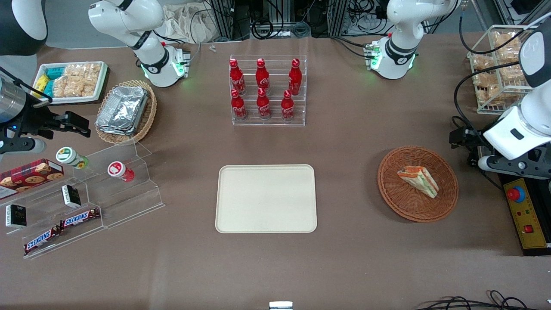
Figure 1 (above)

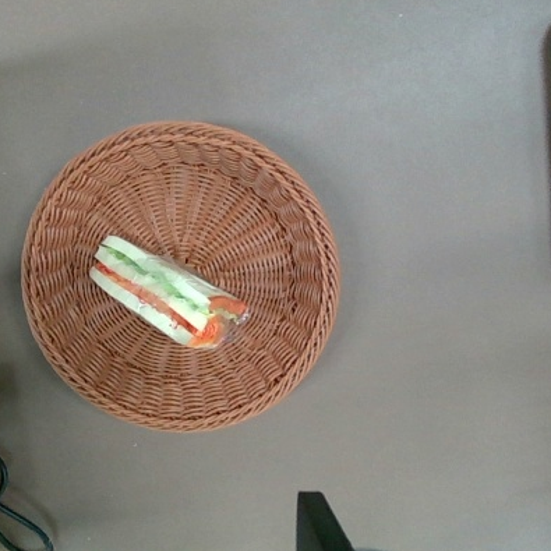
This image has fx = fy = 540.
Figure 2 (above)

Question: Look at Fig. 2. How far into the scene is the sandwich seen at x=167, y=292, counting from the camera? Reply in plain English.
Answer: The sandwich seen at x=167, y=292 is at a depth of 45.3 centimetres.

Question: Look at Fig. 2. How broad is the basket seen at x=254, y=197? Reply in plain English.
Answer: The physical width of the basket seen at x=254, y=197 comes out to 29.1 centimetres.

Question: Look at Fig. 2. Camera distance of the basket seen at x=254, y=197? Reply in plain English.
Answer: The basket seen at x=254, y=197 sits 52.5 centimetres from the camera.

